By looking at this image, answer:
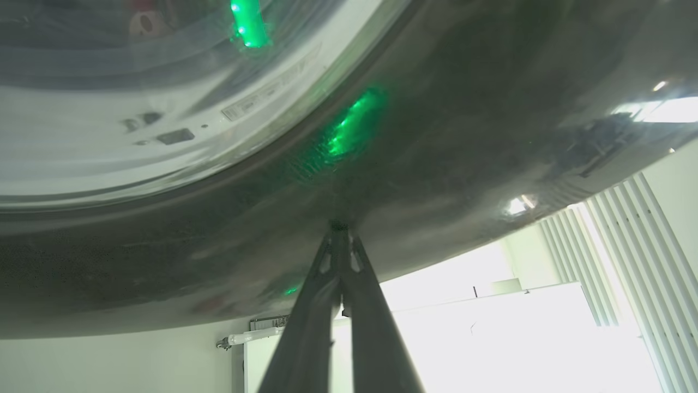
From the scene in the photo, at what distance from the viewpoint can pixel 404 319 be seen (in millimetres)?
1334
